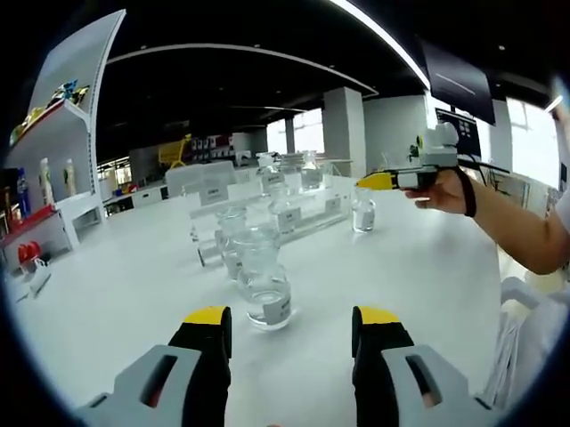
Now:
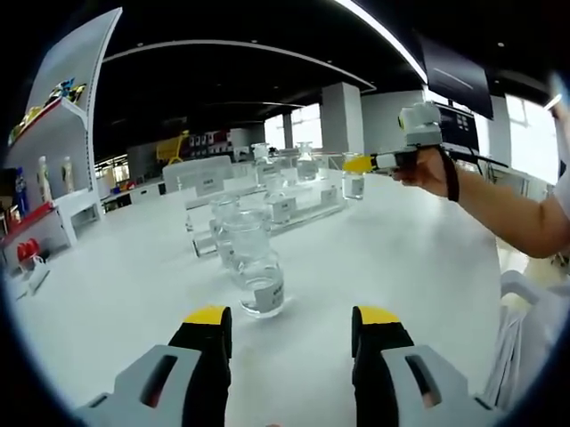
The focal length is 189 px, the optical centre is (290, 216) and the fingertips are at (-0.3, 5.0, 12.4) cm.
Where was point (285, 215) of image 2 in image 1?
[290, 225]
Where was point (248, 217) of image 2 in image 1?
[257, 234]
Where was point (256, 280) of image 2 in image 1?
[263, 293]
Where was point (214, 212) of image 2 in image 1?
[220, 223]
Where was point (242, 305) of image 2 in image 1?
[249, 317]
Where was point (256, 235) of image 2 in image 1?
[266, 252]
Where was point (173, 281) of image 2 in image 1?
[178, 290]
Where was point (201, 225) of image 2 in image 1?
[206, 233]
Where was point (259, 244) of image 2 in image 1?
[267, 260]
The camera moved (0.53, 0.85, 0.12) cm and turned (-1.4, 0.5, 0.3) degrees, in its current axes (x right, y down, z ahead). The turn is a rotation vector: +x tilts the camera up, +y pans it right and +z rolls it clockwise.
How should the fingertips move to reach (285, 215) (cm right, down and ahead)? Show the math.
In image 1: (290, 225)
Lens distortion: small
Without the rotation = (290, 225) rotated by (1.4, -0.5, -0.3) degrees = (288, 220)
Parallax in y = 220 − 215 = 5 px, too small to triangulate
Depth ≈ 33.6 cm
Right of the camera = (x − centre x) × depth ÷ focal length = (285 − 290) × 33.6 ÷ 189 = -0.9 cm
Down from the camera = (y − centre y) × depth ÷ focal length = (215 − 216) × 33.6 ÷ 189 = -0.2 cm
From the fingertips = (right, down, depth) − fingertips = (-0.9, -0.2, 33.6) − (-0.3, 5.0, 12.4) = (-0.6, -5.2, 21.2) cm
Would the fingertips close on that exact spot? no
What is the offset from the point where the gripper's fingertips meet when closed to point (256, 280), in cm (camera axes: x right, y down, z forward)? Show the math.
In image 1: (263, 293)
Lens distortion: small
Without the rotation = (263, 293) rotated by (1.4, -0.5, -0.3) degrees = (262, 288)
Parallax in y = 288 − 280 = 8 px, too small to triangulate
Depth ≈ 13.8 cm
Right of the camera ≈ -2.7 cm
Down from the camera ≈ 5.0 cm
From the fingertips = (right, down, depth) − fingertips = (-2.7, 5.0, 13.8) − (-0.3, 5.0, 12.4) = (-2.4, 0.0, 1.4) cm
Would the fingertips close on that exact spot? maybe
